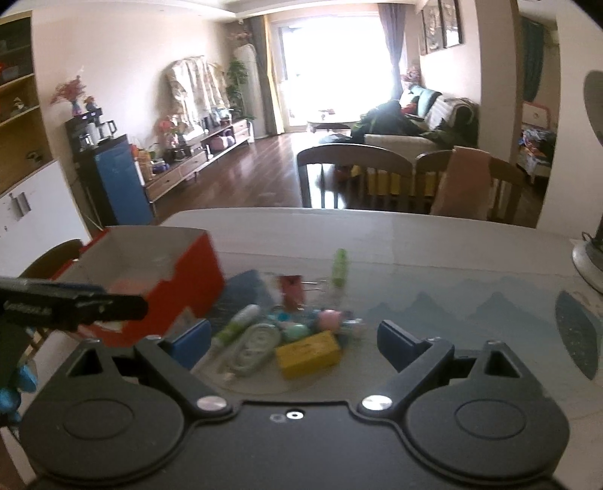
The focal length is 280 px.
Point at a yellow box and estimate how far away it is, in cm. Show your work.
Pixel: (319, 351)
Edges: (278, 365), (338, 344)
Apparent size = √((338 - 278)² + (365 - 344)²) = 64 px
Physical size ≈ 7.4 cm
Distance = focal length · physical size / apparent size = 280 · 7.4 / 64 = 32.4 cm
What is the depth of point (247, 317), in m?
0.396
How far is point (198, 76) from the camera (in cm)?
311.9
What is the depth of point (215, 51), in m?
3.447
